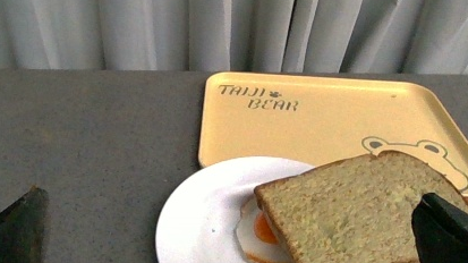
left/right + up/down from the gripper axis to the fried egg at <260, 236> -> 52 mm right, 213 mm down
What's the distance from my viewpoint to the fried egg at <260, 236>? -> 380 mm
